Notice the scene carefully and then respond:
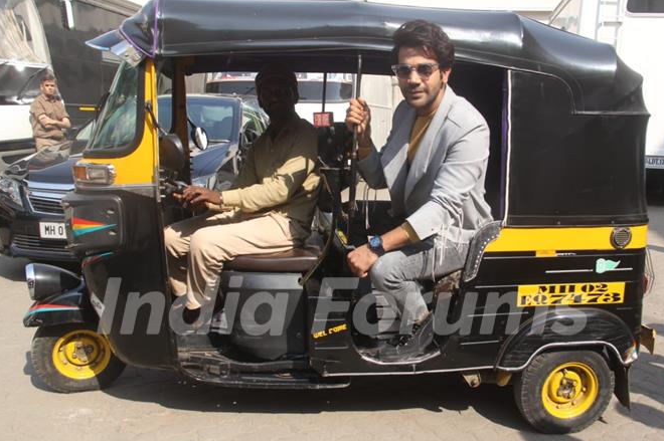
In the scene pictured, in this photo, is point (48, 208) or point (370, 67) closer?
point (370, 67)

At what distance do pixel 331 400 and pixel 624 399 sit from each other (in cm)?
165

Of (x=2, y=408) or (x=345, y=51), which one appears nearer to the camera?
(x=345, y=51)

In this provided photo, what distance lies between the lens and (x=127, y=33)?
2.96m

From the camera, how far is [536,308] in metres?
3.22

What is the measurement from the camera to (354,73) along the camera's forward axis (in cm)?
390

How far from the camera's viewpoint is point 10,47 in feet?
30.2

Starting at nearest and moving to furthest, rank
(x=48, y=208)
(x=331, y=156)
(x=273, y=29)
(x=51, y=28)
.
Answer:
(x=273, y=29) → (x=331, y=156) → (x=48, y=208) → (x=51, y=28)

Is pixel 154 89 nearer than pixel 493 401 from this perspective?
Yes

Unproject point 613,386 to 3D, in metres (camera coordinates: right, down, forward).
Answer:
(1.55, 0.91, 3.38)

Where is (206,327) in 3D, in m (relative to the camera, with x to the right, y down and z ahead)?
(-0.73, 0.63, 3.64)

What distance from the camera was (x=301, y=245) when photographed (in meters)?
3.63

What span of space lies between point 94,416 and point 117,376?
0.38 metres

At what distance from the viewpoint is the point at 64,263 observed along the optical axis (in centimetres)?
601

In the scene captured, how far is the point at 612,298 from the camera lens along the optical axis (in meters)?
3.24

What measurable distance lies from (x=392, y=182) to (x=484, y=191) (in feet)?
1.59

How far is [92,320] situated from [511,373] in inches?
93.8

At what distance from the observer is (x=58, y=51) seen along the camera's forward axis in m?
10.3

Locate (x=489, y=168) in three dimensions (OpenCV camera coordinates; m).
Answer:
(0.88, -0.29, 3.45)

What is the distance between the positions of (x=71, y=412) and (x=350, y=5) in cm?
268

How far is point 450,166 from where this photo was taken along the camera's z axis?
2.99m

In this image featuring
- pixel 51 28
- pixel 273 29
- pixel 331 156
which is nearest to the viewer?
pixel 273 29

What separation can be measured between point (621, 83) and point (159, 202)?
7.82ft
